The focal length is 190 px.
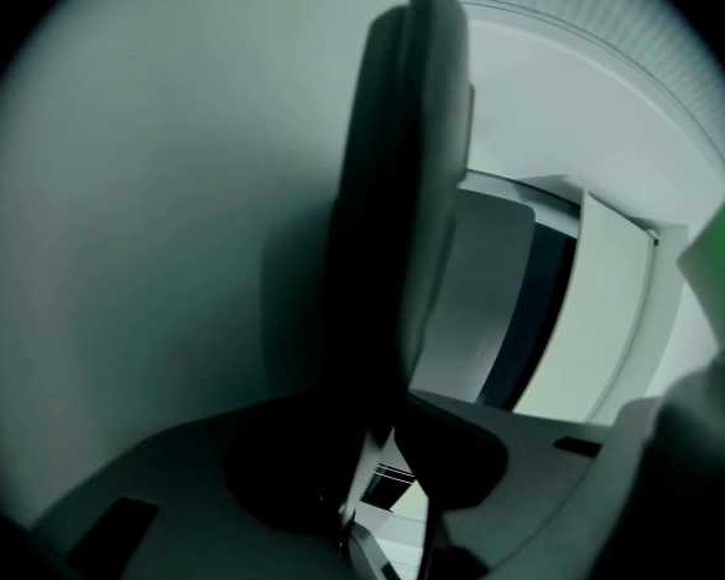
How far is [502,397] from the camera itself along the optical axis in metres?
0.842

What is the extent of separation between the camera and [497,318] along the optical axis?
338mm

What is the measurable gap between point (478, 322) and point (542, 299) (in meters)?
0.836

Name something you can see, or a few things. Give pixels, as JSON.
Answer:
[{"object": "keyboard", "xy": [391, 205]}]

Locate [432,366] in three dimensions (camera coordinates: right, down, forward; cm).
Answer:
(16.2, 17.6, 39.7)

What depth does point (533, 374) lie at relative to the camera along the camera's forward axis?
0.472m

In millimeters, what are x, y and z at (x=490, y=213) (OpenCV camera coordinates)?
(258, -159, 326)

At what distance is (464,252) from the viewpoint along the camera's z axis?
35.4cm

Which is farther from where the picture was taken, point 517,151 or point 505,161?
point 505,161

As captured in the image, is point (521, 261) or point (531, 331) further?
point (531, 331)

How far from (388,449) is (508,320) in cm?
50.3

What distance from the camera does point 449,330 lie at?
37.8 centimetres

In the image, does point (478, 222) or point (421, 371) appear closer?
point (478, 222)

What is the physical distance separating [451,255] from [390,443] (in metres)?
0.548

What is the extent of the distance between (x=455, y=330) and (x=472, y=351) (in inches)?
2.50

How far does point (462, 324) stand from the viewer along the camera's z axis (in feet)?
1.201

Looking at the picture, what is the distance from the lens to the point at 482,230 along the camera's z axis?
335 mm

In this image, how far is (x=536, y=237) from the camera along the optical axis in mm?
770
